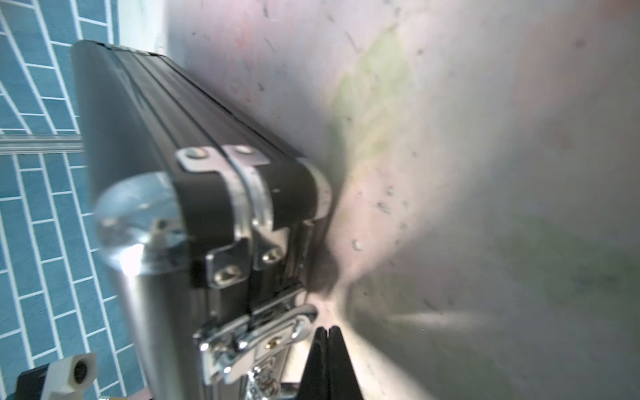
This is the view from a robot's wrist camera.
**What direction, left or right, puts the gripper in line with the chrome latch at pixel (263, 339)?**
Left, as far as I can tell.

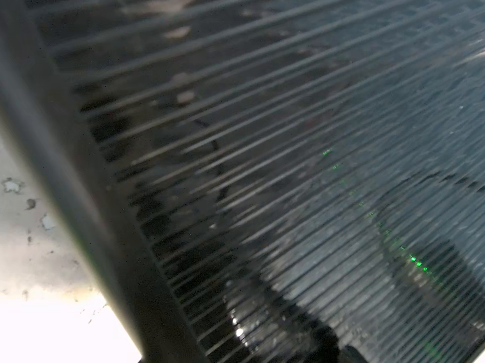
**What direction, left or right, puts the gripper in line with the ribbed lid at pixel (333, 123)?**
Right, as far as I can tell.

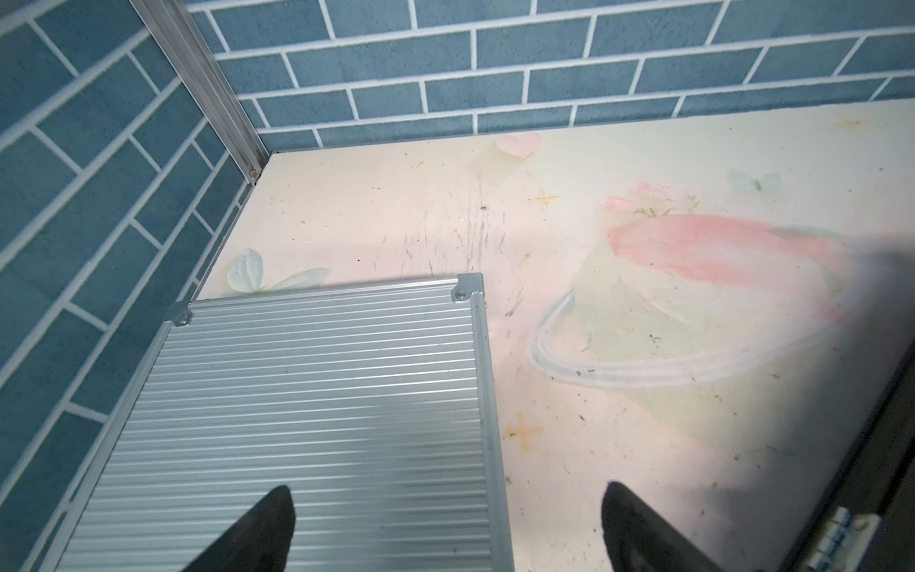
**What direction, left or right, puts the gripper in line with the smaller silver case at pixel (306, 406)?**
Left, as far as I can tell.

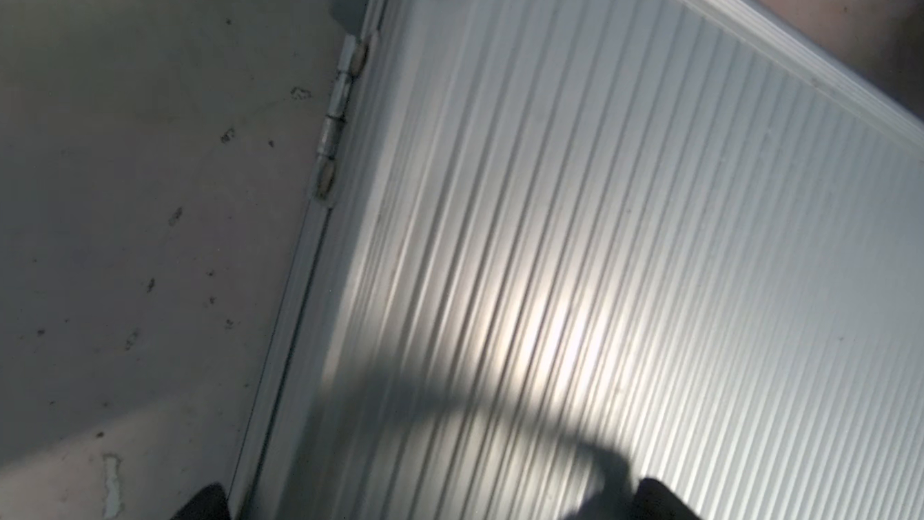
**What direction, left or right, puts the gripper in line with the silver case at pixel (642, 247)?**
Right, as far as I can tell.

